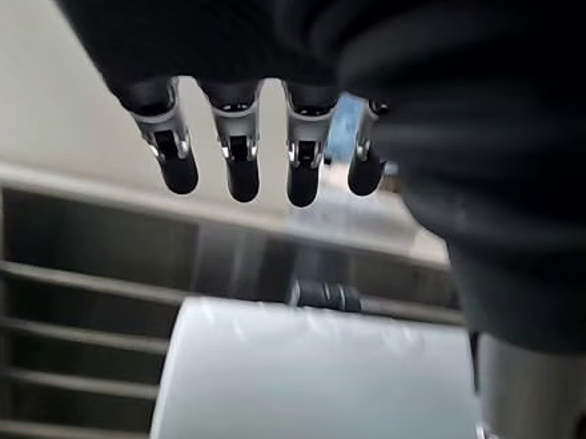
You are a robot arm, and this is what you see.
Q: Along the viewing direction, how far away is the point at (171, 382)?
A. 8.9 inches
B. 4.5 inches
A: B.
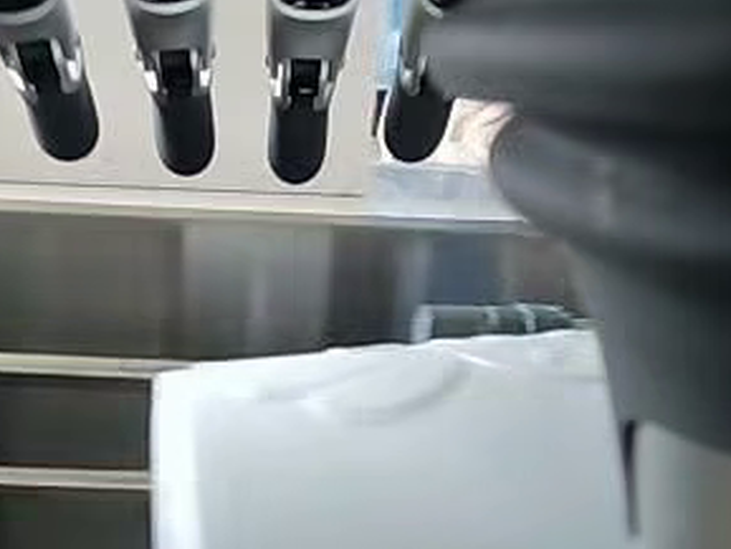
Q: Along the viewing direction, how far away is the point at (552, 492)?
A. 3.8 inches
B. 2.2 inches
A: A.
